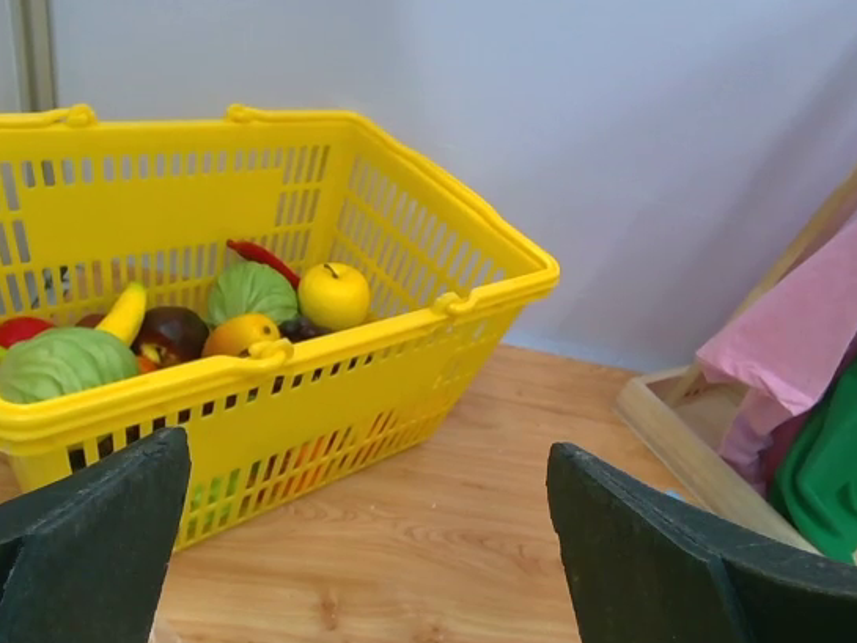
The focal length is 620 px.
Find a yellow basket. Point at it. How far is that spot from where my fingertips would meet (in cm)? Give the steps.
Where the fingertips would meet: at (365, 449), depth ≈ 14.9 cm
Yellow basket: at (156, 227), depth ≈ 59.4 cm
Forward = object depth - fingertip depth = 59.4 - 14.9 = 44.5 cm
Right of the fingertips ≈ -20.5 cm
Down from the fingertips ≈ -16.0 cm
Total distance = √(forward² + right² + down²) = √(44.5² + (-20.5)² + (-16.0)²) = 51.5 cm
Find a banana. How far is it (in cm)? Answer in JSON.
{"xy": [125, 313], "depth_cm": 55.7}
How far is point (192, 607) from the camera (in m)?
0.47
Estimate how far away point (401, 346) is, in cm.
45.4
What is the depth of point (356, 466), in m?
0.59
